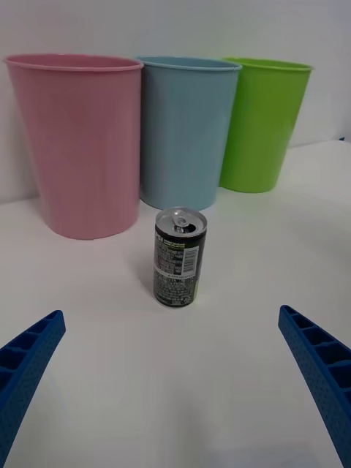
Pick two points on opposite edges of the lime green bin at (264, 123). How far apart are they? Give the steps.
Actual span ≈ 26.3 cm
Edges: (260, 192), (267, 60)
Span in the image = sqrt((267 - 260)^2 + (192 - 60)^2) = 132 px
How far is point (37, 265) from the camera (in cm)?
38.0
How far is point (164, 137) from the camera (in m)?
0.429
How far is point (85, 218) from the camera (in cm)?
40.7
